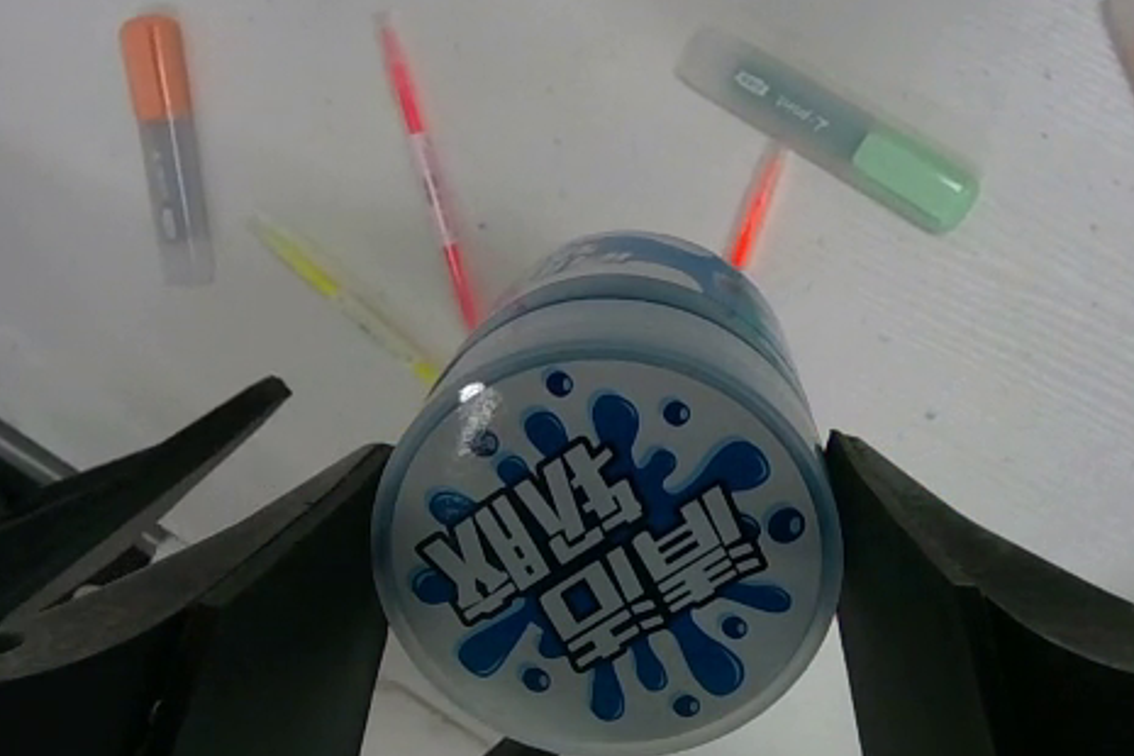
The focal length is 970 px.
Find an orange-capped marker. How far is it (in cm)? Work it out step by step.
Position in the image: (152, 37)
Opposite edges: (147, 14), (187, 285)
Apparent size = √((187 − 147)² + (285 − 14)²) = 274 px
Real size ≈ 11.9 cm
Distance from the camera = focal length × real size / apparent size = 970 × 11.9 / 274 = 42.1 cm
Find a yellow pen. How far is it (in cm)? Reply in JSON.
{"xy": [288, 249], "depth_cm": 43.0}
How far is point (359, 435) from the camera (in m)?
0.437
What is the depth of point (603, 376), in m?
0.121
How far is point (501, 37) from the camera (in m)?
0.389
